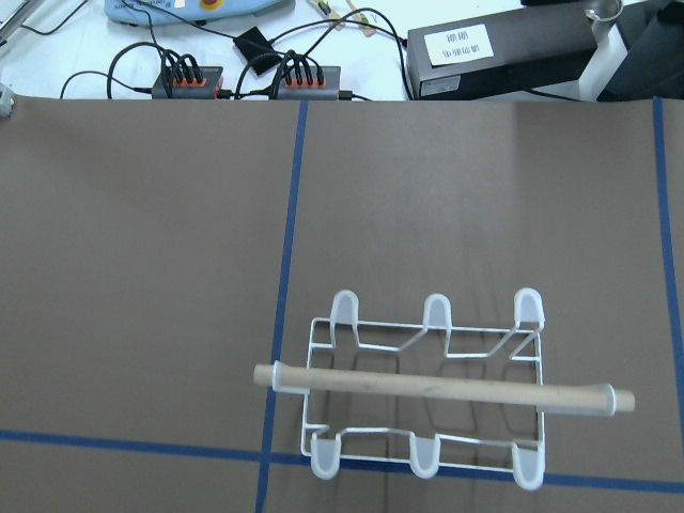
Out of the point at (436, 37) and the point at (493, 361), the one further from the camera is the point at (436, 37).
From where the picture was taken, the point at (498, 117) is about 56 centimeters away.
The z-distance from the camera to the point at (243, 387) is 51 centimeters.
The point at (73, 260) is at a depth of 57 centimeters.
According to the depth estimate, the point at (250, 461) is 49 centimeters from the camera.
